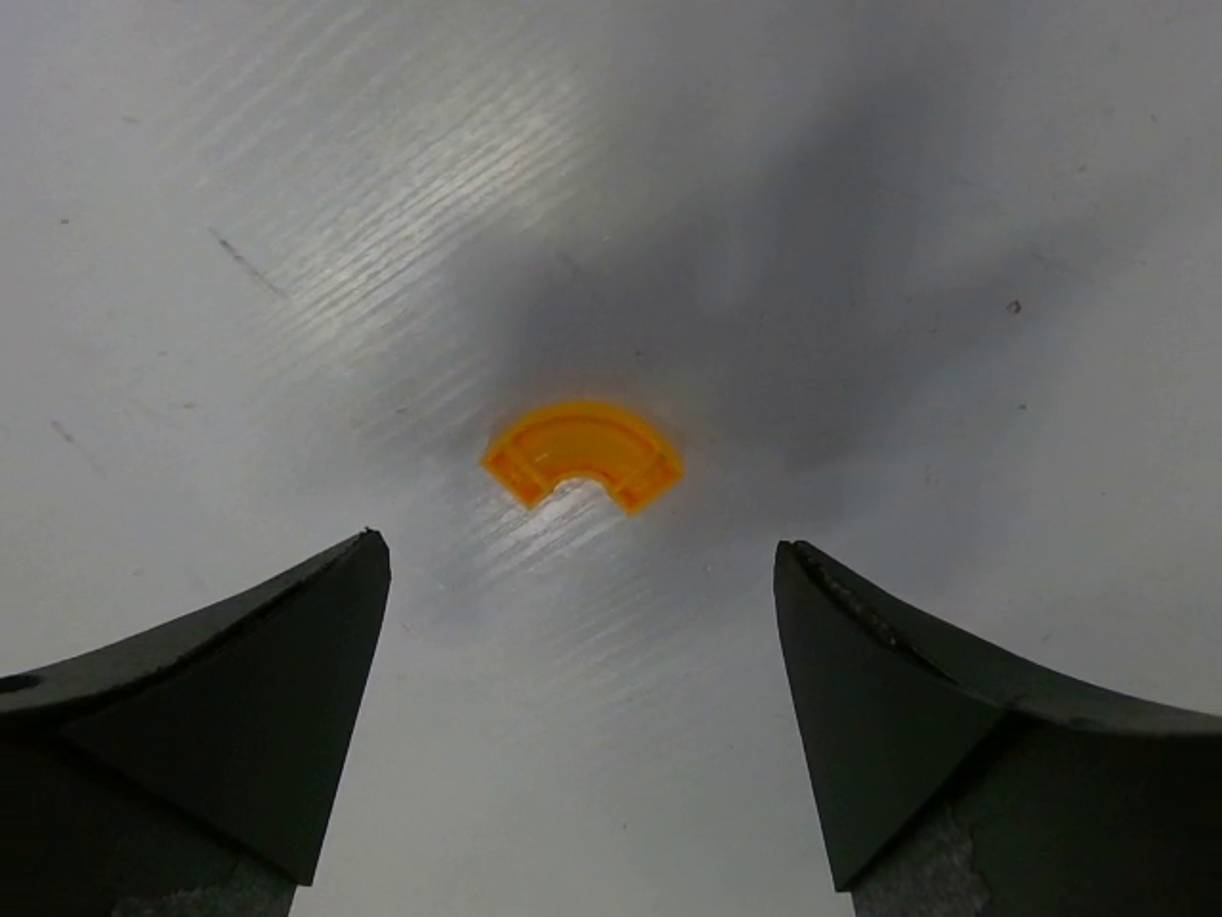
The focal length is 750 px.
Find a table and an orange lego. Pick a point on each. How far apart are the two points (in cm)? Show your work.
Table: at (917, 230), depth ~ 14.7 cm
Orange lego: at (581, 453), depth ~ 16.5 cm
Difference in the image plane ~ 8.0 cm
Depth difference = 16.5 - 14.7 = 1.8 cm
Total distance = sqrt(difference in the image plane**2 + depth difference**2) = sqrt(8.0**2 + 1.8**2) = 8.2 cm
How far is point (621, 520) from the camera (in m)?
0.176
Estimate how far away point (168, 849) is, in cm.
7.6
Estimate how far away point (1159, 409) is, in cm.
16.0
